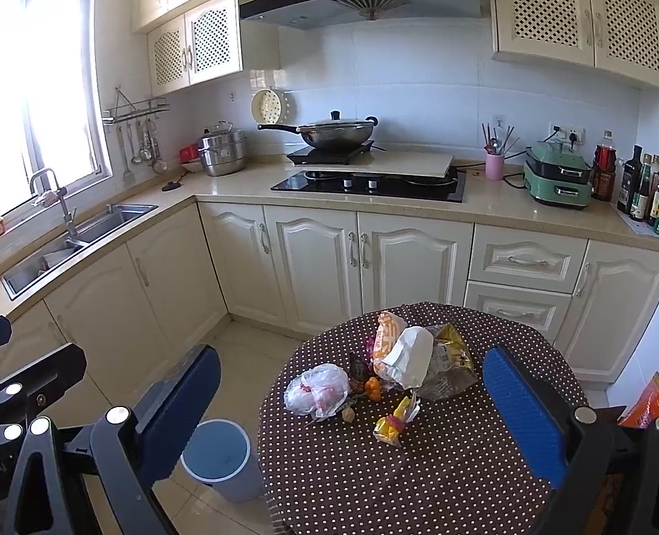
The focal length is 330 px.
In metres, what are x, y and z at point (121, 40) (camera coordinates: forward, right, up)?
(1.244, -1.251, 1.285)

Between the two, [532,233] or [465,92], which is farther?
[465,92]

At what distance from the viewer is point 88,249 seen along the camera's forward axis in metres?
1.016

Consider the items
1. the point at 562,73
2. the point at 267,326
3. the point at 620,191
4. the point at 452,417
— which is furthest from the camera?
the point at 267,326

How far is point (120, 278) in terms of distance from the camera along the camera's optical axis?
1124mm

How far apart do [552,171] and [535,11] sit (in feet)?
1.964

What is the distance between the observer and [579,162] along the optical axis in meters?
0.821

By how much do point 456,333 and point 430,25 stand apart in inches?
53.87

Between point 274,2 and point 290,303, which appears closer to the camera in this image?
point 274,2

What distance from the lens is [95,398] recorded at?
3.339ft

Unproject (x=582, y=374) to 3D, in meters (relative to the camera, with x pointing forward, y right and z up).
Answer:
(1.032, 1.080, -0.482)

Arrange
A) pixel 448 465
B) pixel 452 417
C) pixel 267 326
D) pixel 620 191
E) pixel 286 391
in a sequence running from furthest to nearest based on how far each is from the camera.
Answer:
pixel 267 326, pixel 620 191, pixel 286 391, pixel 452 417, pixel 448 465

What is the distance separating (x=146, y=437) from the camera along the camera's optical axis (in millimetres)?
69

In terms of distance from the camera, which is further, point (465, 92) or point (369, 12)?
point (465, 92)

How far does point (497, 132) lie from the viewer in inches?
48.25

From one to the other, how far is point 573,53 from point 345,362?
4.022 feet

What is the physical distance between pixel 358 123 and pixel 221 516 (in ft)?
5.354

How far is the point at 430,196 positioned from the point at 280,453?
94.5cm

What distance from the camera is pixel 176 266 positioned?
1.414m

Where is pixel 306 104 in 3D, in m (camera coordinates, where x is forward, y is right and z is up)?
(1.575, -0.132, 0.864)

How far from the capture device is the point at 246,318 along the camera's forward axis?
70.84 inches

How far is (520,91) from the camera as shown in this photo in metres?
1.094

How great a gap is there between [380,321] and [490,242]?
62.1 centimetres
